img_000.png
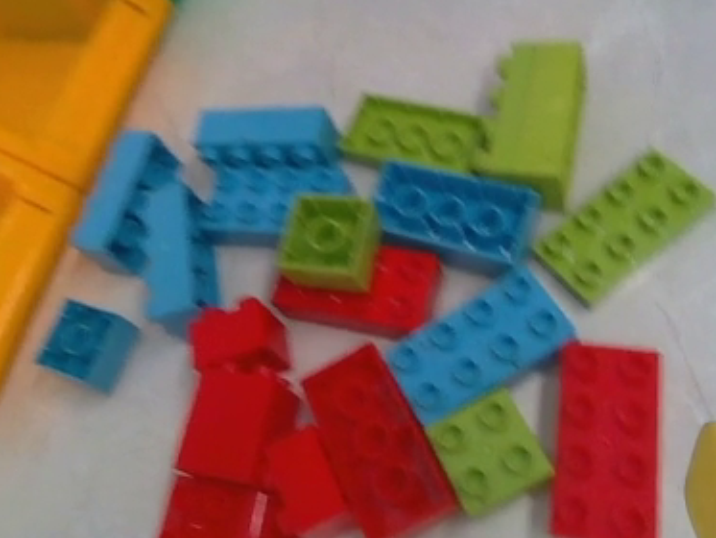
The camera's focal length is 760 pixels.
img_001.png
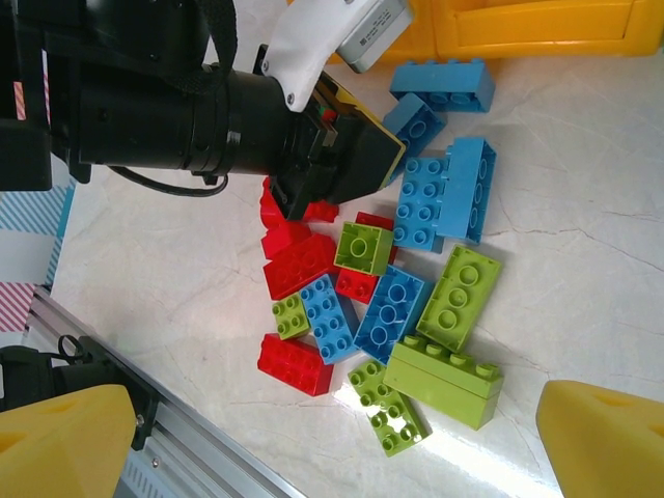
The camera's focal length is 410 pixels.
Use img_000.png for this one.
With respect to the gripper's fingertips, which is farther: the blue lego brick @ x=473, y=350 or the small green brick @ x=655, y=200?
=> small green brick
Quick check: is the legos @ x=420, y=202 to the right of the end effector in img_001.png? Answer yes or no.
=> yes
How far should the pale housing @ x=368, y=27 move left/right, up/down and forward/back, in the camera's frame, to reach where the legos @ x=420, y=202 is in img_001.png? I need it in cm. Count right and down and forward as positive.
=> [+4.4, +7.8, +7.9]
